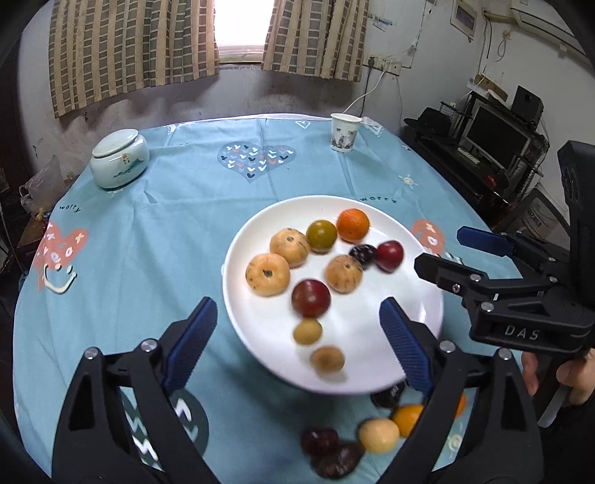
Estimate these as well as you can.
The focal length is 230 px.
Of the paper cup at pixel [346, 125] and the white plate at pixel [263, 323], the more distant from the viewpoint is the paper cup.
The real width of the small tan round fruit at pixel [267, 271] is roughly 5 centimetres.
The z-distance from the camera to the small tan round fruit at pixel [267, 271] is 23 centimetres.
